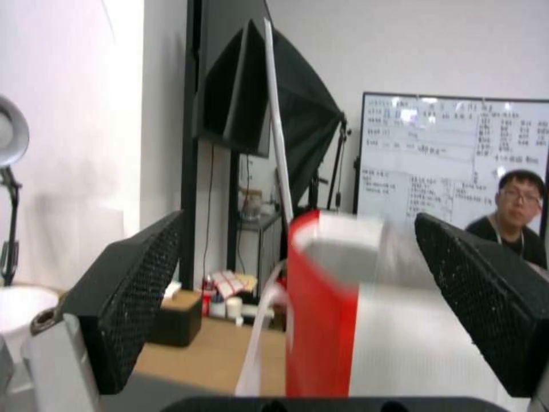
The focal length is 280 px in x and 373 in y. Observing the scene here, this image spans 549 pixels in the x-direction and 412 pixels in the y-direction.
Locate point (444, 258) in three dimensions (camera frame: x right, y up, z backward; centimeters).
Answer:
(6.1, -1.3, -9.9)

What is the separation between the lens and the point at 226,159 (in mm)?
1402

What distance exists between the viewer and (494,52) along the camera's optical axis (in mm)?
2399

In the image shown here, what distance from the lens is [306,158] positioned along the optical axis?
52.76 inches

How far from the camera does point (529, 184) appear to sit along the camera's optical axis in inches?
56.89

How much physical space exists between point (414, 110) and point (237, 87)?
6.429 ft

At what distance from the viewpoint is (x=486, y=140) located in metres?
2.357

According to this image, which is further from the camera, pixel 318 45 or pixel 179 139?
pixel 318 45

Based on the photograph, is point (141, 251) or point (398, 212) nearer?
point (141, 251)

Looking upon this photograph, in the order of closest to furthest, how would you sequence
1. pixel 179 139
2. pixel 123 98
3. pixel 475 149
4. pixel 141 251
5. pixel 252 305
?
1. pixel 141 251
2. pixel 123 98
3. pixel 179 139
4. pixel 252 305
5. pixel 475 149

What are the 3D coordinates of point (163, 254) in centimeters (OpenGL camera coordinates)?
(-4.0, -1.2, -9.7)

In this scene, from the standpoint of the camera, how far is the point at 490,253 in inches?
3.36

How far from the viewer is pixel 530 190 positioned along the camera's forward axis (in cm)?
143.5

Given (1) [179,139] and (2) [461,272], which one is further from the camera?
(1) [179,139]

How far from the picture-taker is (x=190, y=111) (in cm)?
89.9

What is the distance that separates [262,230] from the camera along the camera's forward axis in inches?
73.78

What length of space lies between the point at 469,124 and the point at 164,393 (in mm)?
2770

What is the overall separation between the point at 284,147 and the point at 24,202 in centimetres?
96.1

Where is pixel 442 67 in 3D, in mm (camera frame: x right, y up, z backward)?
(1515, 961, -2480)

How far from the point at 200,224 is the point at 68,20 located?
66.7 cm

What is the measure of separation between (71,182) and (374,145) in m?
2.256

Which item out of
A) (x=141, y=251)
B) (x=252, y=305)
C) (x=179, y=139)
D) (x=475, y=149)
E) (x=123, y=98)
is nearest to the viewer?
(x=141, y=251)

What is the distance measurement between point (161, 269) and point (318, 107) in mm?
1350
